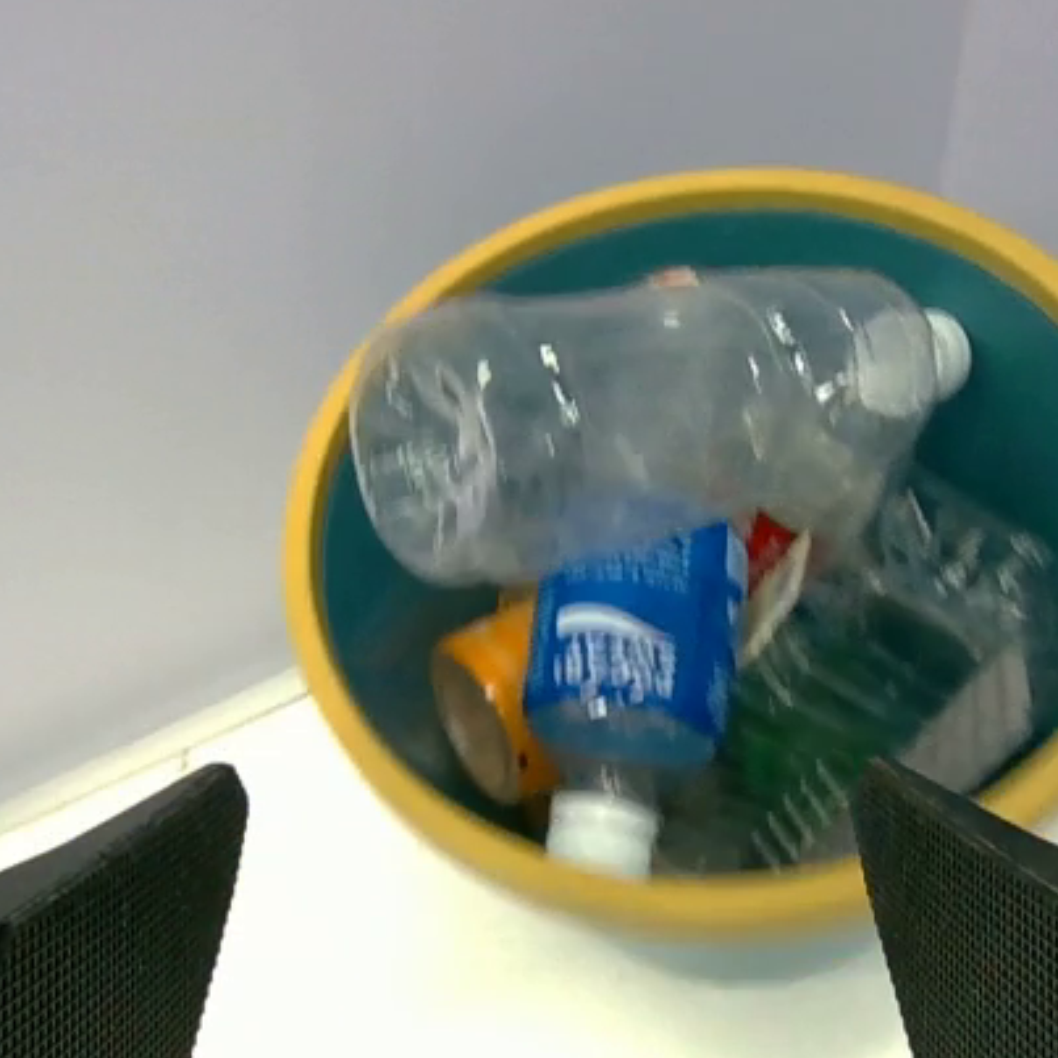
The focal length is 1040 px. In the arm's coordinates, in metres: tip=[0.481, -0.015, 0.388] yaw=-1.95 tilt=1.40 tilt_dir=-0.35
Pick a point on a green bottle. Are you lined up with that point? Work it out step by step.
Green bottle: pixel (841, 702)
Spot straight below the gripper: (651, 942)
Gap right in the image ≈ 0.055 m
Gap up in the image ≈ 0.078 m
Image right, in the arm's axes = (cos(yaw), sin(yaw)) = (cos(-1.95), sin(-1.95)) = (-0.370, -0.929)
Image up, in the arm's axes = (-sin(yaw), cos(yaw)) = (0.929, -0.370)
Move = gap right · image right + gap up · image up = 0.055 · (-0.370, -0.929) + 0.078 · (0.929, -0.370) = (0.052, -0.080) m
Goal = tip + move = (0.481, -0.015) + (0.052, -0.080) = (0.533, -0.095) m
Length of the move = √(0.052² + (-0.080)²) = 0.095 m
Lined up (within 0.02 m)? 0.095 ≥ 0.02, so no
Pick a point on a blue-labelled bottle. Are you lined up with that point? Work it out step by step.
Blue-labelled bottle: pixel (631, 649)
Spot straight below the gripper: (651, 942)
Gap right in the image ≈ -0.003 m
Gap up in the image ≈ 0.085 m
Image right, in the arm's axes = (cos(yaw), sin(yaw)) = (cos(-1.95), sin(-1.95)) = (-0.370, -0.929)
Image up, in the arm's axes = (-sin(yaw), cos(yaw)) = (0.929, -0.370)
Move = gap right · image right + gap up · image up = -0.003 · (-0.370, -0.929) + 0.085 · (0.929, -0.370) = (0.080, -0.029) m
Goal = tip + move = (0.481, -0.015) + (0.080, -0.029) = (0.561, -0.044) m
Length of the move = √(0.080² + (-0.029)²) = 0.085 m
Lined up (within 0.02 m)? 0.085 ≥ 0.02, so no
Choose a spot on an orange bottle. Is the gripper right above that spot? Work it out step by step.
Orange bottle: pixel (486, 702)
Spot straight below the gripper: (651, 942)
Gap right in the image ≈ -0.056 m
Gap up in the image ≈ 0.091 m
Image right, in the arm's axes = (cos(yaw), sin(yaw)) = (cos(-1.95), sin(-1.95)) = (-0.370, -0.929)
Image up, in the arm's axes = (-sin(yaw), cos(yaw)) = (0.929, -0.370)
Move = gap right · image right + gap up · image up = -0.056 · (-0.370, -0.929) + 0.091 · (0.929, -0.370) = (0.105, 0.018) m
Goal = tip + move = (0.481, -0.015) + (0.105, 0.018) = (0.586, 0.003) m
Length of the move = √(0.105² + 0.018²) = 0.107 m
Lined up (within 0.02 m)? 0.107 ≥ 0.02, so no
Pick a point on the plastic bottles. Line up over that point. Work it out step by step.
Plastic bottles: pixel (668, 557)
Spot straight below the gripper: (651, 942)
Gap right in the image ≈ 0.009 m
Gap up in the image ≈ 0.115 m
Image right, in the arm's axes = (cos(yaw), sin(yaw)) = (cos(-1.95), sin(-1.95)) = (-0.370, -0.929)
Image up, in the arm's axes = (-sin(yaw), cos(yaw)) = (0.929, -0.370)
Move = gap right · image right + gap up · image up = 0.009 · (-0.370, -0.929) + 0.115 · (0.929, -0.370) = (0.104, -0.051) m
Goal = tip + move = (0.481, -0.015) + (0.104, -0.051) = (0.585, -0.066) m
Length of the move = √(0.104² + (-0.051)²) = 0.116 m
Lined up before moving (within 0.02 m)? 0.116 ≥ 0.02, so no
